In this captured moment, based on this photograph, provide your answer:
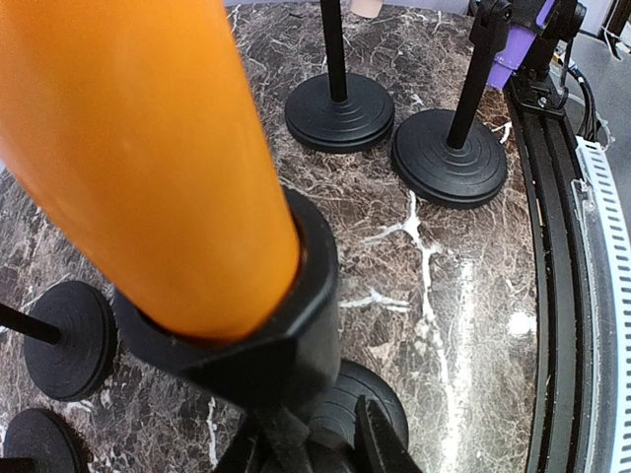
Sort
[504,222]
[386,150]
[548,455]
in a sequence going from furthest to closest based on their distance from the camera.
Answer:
[386,150]
[504,222]
[548,455]

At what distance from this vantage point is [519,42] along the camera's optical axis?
173 mm

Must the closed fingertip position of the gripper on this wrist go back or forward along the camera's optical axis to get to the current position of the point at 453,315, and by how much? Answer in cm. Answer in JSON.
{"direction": "forward", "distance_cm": 13.7}

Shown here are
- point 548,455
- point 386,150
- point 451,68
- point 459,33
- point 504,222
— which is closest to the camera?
point 548,455

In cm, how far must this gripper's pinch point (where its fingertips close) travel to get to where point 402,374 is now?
14.4

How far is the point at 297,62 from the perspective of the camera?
383 millimetres

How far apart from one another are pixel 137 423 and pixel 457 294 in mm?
266

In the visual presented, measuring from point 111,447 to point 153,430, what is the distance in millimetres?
46

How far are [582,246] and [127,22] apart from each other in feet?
1.123

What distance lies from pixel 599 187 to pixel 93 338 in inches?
19.77

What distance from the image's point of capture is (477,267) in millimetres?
244

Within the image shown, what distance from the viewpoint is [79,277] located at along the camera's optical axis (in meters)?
0.276

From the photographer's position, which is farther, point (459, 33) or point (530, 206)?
point (459, 33)

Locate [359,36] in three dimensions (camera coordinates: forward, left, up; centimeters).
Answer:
(40.2, -7.1, 27.3)

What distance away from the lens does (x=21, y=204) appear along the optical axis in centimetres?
33.5

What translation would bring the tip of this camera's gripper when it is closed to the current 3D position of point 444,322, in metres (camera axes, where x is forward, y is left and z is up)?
(0.136, -0.097, -0.008)

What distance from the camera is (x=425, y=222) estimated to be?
26.6 cm

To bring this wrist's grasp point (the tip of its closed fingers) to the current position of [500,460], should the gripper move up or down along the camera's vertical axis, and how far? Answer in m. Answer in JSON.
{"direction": "down", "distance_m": 0.103}

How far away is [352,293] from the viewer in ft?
0.808

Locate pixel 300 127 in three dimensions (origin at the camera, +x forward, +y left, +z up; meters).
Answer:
(0.309, 0.007, 0.104)

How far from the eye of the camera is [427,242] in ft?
0.847

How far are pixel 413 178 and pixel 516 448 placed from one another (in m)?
0.230

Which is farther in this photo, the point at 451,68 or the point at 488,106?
the point at 451,68

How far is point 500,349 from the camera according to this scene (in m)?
0.213

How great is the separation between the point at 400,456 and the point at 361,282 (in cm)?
19.1

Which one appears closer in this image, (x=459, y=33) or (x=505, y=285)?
(x=505, y=285)

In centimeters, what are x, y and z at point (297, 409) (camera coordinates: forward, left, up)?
(7.2, 0.2, -4.0)
